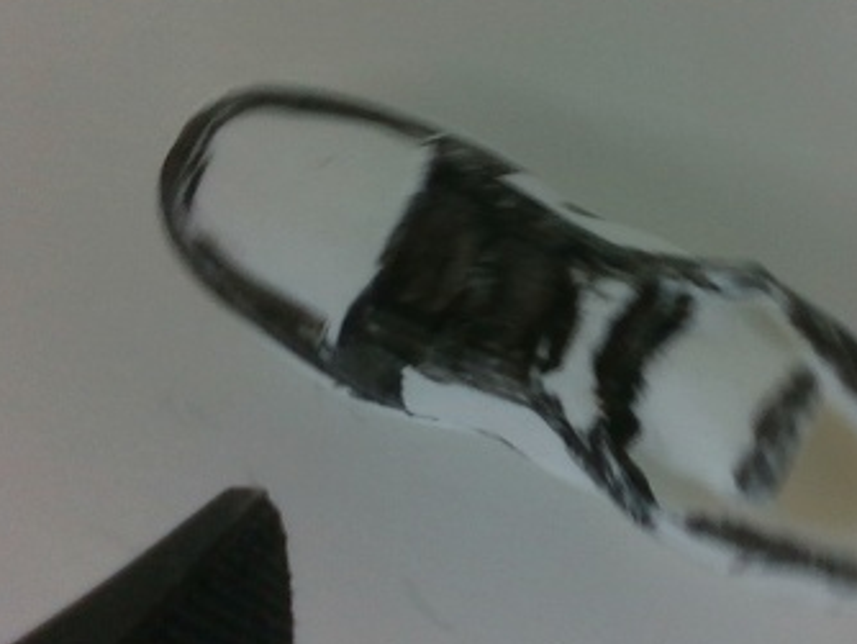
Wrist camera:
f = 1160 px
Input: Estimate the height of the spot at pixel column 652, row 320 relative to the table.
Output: 0.065 m
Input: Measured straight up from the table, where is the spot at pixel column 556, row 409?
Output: 0.058 m
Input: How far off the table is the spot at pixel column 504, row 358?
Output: 0.054 m
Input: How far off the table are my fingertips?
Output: 0.127 m
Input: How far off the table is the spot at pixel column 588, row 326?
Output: 0.060 m
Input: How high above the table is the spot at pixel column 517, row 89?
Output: 0.000 m
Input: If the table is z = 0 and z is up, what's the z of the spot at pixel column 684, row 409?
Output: 0.068 m
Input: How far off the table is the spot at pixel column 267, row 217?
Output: 0.037 m
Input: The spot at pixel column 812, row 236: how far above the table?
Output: 0.000 m
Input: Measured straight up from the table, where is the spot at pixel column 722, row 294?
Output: 0.067 m
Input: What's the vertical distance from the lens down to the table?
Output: 0.247 m
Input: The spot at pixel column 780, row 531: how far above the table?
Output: 0.058 m
